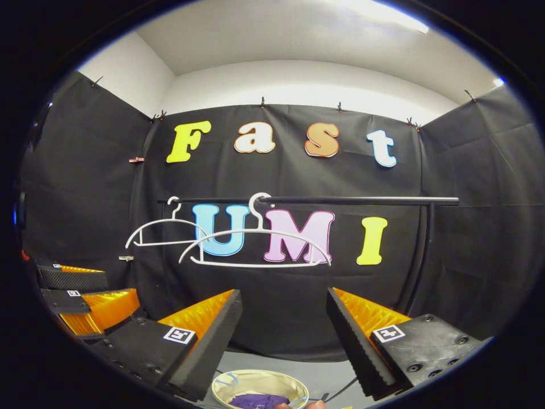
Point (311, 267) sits 0.873 metres from the camera.
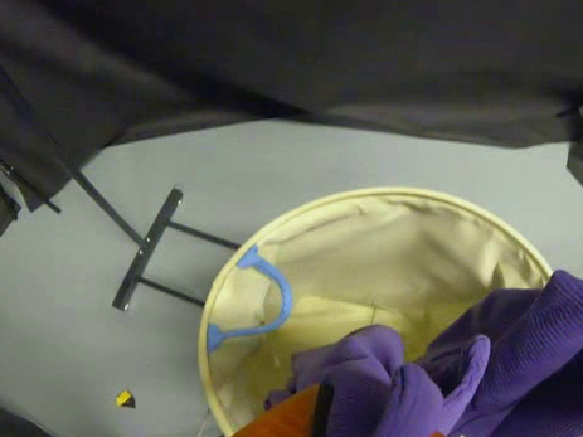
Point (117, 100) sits 0.811 metres from the camera.
